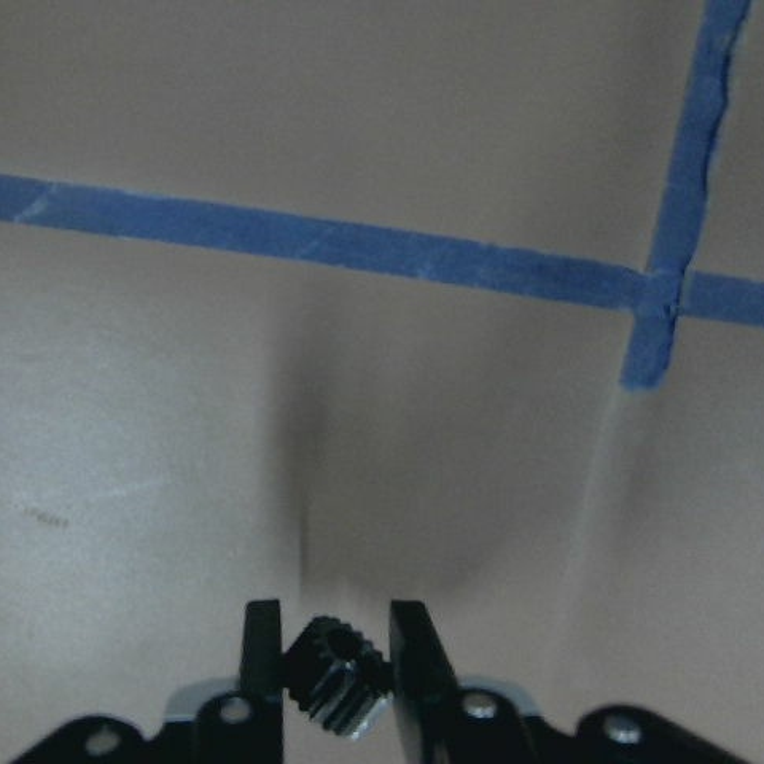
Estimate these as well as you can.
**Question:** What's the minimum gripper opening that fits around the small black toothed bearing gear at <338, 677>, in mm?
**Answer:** 21 mm

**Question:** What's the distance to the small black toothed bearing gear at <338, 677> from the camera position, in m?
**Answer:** 0.141 m

